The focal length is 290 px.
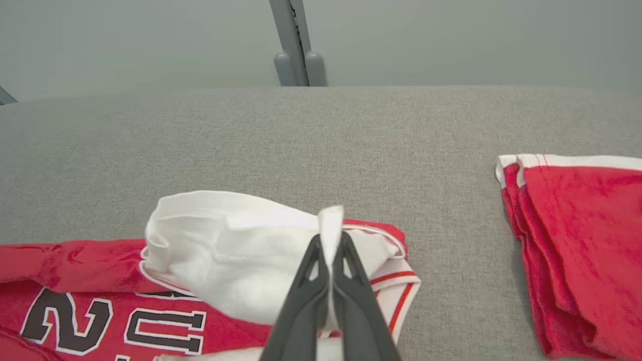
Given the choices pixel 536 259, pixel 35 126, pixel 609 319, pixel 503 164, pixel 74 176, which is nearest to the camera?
pixel 609 319

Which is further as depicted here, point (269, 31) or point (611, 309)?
point (269, 31)

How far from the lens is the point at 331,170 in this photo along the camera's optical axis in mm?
270

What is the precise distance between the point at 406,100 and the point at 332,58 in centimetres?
38.8

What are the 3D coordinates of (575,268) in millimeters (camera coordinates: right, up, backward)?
(137, -47, -149)

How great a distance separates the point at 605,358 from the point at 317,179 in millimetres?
220

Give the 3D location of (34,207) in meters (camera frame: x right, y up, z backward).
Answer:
(-0.302, -0.028, -0.302)

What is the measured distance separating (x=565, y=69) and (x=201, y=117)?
0.68 meters

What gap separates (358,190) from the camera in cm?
25.0

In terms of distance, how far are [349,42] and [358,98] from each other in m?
0.34

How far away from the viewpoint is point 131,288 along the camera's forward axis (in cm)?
20.5

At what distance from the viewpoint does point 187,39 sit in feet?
2.30

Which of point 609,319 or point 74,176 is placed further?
point 74,176

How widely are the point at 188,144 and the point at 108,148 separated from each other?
10.9cm

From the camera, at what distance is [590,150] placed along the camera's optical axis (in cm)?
25.2

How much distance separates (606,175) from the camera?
0.615 ft

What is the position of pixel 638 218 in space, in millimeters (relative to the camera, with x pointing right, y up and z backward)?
(191, -22, -164)

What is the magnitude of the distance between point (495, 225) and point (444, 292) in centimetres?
6.8

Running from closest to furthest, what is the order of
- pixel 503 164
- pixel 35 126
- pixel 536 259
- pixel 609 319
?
pixel 609 319, pixel 536 259, pixel 503 164, pixel 35 126

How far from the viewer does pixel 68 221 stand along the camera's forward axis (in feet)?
0.91

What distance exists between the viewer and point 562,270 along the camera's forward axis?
0.15m

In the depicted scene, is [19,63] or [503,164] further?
[19,63]

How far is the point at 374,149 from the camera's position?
281 millimetres
